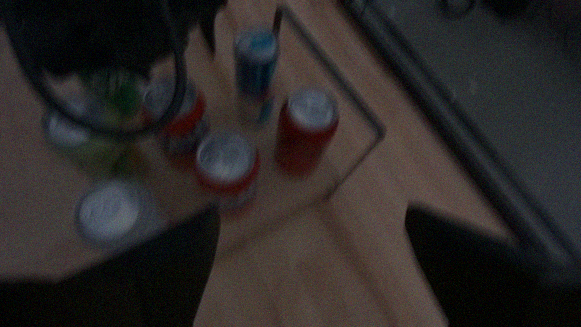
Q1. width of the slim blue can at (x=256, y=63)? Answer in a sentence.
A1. My estimate is 2.0in.

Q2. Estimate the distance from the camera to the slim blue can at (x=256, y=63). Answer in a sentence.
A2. The camera is 12.6in from the slim blue can at (x=256, y=63).

